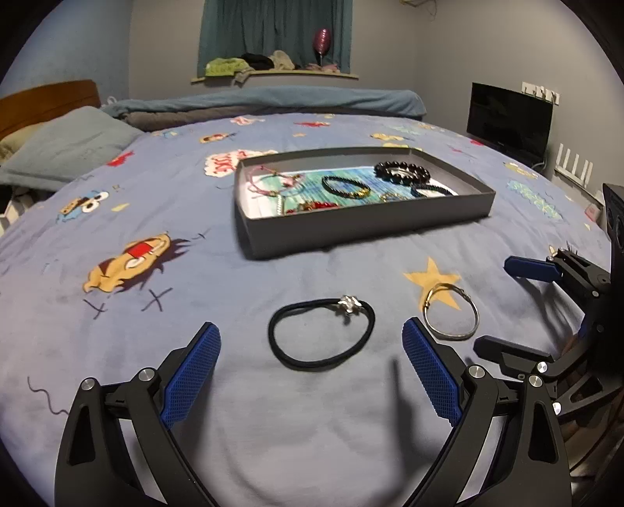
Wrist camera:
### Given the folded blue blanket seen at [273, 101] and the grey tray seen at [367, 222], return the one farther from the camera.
The folded blue blanket is deeper.

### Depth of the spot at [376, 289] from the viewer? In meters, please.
Estimated at 0.157 m.

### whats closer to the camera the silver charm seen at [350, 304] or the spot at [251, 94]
The silver charm seen at [350, 304] is nearer.

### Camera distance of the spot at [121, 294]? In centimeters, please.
It's 13.1 cm away.

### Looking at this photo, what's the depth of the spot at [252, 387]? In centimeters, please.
I'd estimate 10.4 cm.

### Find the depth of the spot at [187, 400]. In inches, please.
Estimated at 2.7 in.

